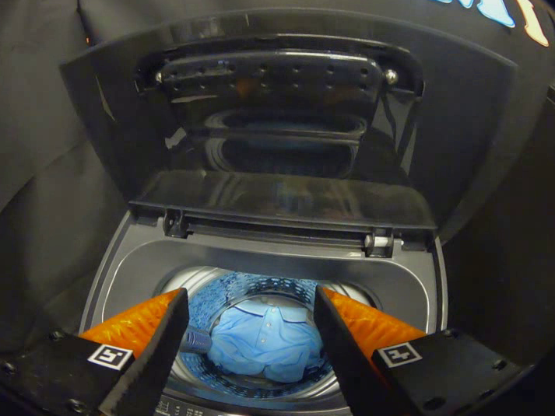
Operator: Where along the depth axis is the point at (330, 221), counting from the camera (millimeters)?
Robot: about 281 mm
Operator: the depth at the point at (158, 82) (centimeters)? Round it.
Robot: about 16 cm
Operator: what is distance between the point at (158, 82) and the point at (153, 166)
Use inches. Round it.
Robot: about 4 in
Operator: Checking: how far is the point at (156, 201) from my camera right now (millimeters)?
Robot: about 301 mm
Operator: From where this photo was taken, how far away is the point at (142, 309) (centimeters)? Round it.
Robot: about 11 cm
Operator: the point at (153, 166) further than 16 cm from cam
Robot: yes
